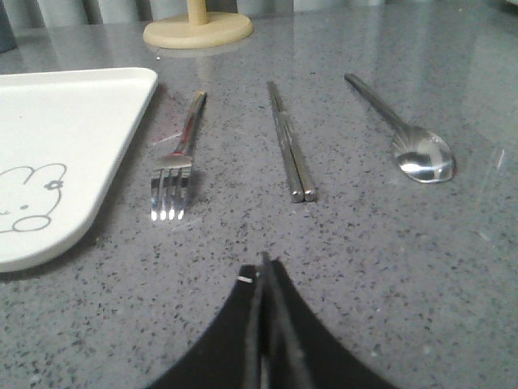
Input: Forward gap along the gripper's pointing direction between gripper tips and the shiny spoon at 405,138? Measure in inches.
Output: 7.0
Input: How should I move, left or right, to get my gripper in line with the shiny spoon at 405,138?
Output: right
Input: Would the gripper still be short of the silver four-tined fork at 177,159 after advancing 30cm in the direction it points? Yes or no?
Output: No.
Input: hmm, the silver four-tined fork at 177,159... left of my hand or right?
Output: left
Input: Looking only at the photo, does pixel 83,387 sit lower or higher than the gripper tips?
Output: Lower.
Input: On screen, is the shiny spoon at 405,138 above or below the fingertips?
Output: Above.
